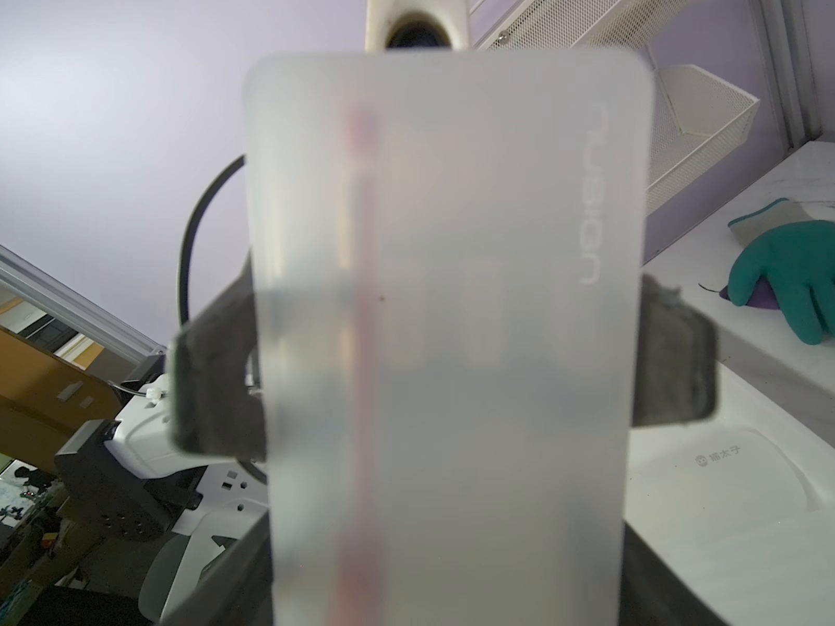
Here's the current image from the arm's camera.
* **required lateral move for the white box at x=755, y=488:** right
* **TCP to the white box at x=755, y=488 along tool axis (centimetres):** 14.9
